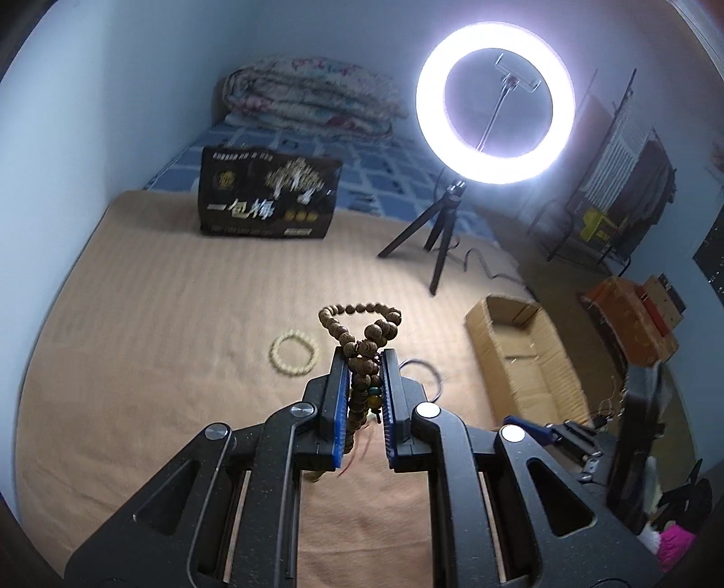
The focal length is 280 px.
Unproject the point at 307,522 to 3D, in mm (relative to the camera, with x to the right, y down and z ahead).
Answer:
(-54, 233, 196)

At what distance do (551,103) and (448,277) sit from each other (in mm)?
388

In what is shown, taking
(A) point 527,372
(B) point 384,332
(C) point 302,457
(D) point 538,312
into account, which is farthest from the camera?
(D) point 538,312

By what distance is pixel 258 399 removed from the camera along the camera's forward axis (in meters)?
0.275

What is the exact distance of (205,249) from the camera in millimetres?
399

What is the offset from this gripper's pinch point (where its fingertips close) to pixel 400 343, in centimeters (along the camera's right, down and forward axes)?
(5.4, 4.9, 26.1)

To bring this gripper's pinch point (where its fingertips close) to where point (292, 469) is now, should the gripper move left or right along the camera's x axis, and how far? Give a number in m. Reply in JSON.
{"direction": "left", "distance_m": 0.017}

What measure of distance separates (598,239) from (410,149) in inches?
69.22

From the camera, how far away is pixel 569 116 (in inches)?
11.24

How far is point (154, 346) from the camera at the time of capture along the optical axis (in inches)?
10.44

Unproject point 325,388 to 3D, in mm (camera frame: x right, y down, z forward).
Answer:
(-13, 36, 92)

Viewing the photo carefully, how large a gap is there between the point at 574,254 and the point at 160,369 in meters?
2.771

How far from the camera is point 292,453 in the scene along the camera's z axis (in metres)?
0.060

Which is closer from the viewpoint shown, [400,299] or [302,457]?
[302,457]

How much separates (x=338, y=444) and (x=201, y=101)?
1056 millimetres

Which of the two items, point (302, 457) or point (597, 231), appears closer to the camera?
point (302, 457)

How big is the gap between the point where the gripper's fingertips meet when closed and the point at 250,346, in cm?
23.6

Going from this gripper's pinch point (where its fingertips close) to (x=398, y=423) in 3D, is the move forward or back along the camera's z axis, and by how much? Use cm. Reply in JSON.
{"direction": "back", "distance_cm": 5.6}

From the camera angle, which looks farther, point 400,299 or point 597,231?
point 597,231

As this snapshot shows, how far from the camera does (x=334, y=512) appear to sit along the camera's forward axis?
0.691 feet

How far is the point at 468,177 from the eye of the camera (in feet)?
1.294

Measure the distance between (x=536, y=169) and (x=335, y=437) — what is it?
18.75 inches

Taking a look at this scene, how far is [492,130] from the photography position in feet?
1.112

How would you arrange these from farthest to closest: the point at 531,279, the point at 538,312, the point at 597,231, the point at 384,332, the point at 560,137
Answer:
the point at 597,231, the point at 531,279, the point at 538,312, the point at 560,137, the point at 384,332

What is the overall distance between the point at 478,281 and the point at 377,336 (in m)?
0.517

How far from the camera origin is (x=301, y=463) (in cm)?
6.4

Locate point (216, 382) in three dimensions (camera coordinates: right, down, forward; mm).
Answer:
(-165, 110, 271)
